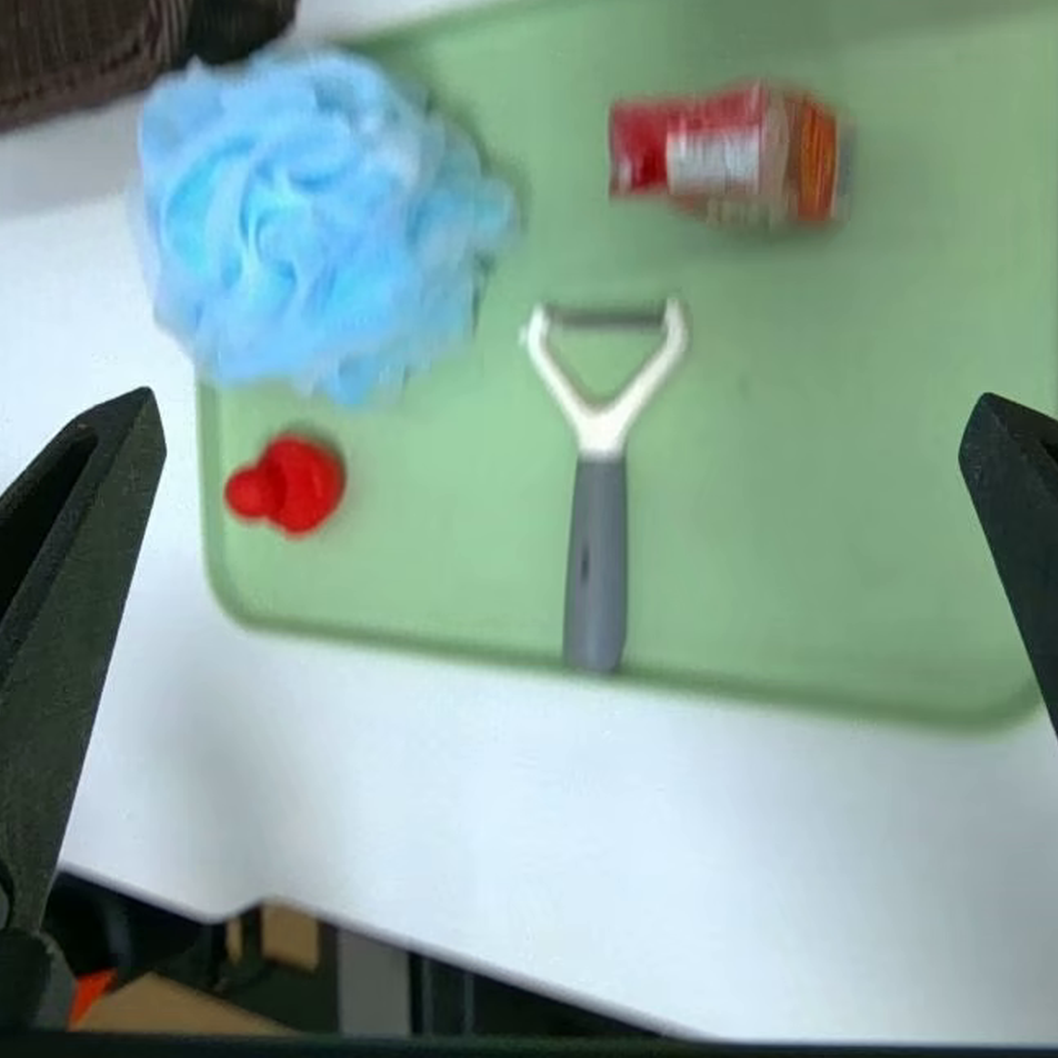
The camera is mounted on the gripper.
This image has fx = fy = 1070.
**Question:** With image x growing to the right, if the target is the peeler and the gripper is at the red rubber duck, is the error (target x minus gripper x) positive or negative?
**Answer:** Positive.

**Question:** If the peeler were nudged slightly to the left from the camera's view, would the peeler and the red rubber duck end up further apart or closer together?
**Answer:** Closer together.

